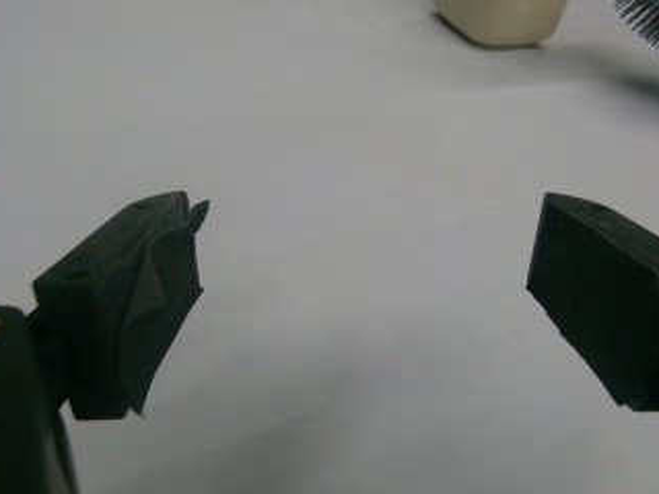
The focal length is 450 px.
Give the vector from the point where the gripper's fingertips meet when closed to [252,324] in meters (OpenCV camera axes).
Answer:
(-0.034, 0.030, 0.041)

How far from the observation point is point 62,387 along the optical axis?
0.070m

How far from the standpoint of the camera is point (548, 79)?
0.315 meters

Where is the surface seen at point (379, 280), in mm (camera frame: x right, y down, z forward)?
(19, 13, 168)

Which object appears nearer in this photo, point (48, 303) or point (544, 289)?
point (48, 303)

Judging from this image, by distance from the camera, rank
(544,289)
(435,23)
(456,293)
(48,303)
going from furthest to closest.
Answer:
(435,23) → (456,293) → (544,289) → (48,303)

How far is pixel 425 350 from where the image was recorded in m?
0.151

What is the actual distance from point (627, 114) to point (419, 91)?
0.149 meters

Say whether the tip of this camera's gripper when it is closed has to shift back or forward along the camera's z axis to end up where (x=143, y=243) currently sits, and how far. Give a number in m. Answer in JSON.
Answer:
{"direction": "back", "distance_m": 0.027}

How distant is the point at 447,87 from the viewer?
0.928 feet

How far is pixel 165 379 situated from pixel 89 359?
65 mm

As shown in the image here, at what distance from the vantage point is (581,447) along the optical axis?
135mm

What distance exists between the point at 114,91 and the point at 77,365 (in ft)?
0.642

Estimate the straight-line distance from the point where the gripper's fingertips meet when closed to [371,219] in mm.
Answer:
84

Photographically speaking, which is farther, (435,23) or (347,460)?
(435,23)

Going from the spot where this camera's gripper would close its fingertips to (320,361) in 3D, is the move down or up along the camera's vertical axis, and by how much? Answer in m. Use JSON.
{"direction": "down", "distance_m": 0.041}

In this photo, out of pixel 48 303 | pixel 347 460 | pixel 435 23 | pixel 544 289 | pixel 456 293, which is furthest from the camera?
pixel 435 23

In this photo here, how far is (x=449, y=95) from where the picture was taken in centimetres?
27.6

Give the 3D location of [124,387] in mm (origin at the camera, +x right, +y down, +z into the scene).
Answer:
(-34, 23, 74)

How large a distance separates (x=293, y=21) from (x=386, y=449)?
0.291 metres

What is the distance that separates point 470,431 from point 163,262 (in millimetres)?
103

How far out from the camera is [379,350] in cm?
14.8

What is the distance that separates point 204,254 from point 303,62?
165 mm

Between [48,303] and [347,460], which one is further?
[347,460]

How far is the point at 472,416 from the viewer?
13.7 cm

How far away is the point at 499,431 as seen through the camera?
13.5cm

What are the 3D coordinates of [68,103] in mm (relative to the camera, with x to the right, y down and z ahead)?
(-123, -68, 215)
